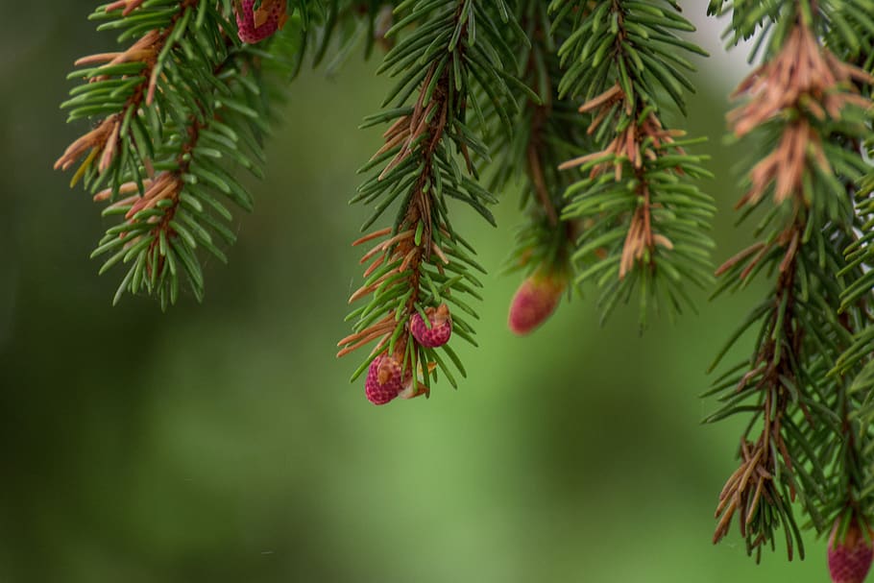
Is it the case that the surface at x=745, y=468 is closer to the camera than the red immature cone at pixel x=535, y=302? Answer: yes
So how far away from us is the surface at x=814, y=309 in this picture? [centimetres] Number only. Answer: 31
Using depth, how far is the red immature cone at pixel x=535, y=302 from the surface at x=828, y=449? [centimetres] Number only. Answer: 9
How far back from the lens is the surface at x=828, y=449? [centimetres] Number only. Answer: 32
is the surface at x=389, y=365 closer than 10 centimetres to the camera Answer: no
